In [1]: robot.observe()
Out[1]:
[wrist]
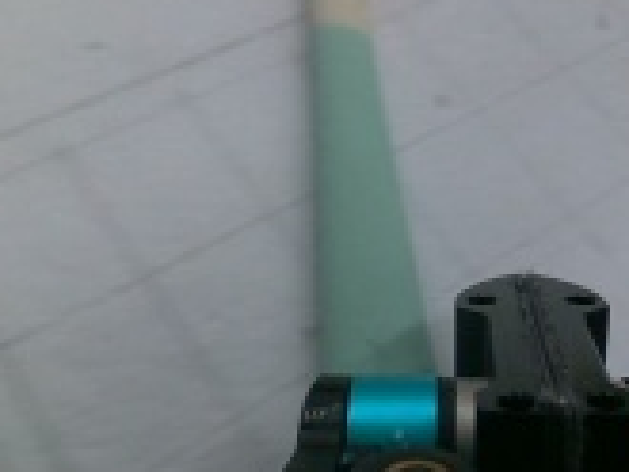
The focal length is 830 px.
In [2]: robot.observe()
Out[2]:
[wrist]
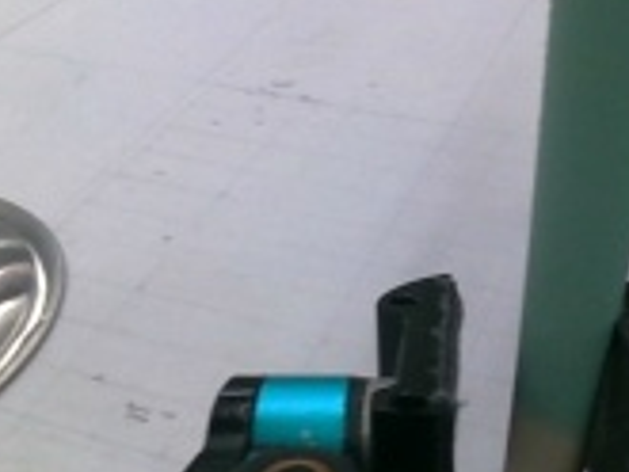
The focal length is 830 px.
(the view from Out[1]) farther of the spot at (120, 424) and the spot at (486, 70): the spot at (486, 70)
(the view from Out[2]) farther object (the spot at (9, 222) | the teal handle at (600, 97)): the spot at (9, 222)
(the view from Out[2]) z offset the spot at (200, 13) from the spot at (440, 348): 391 millimeters
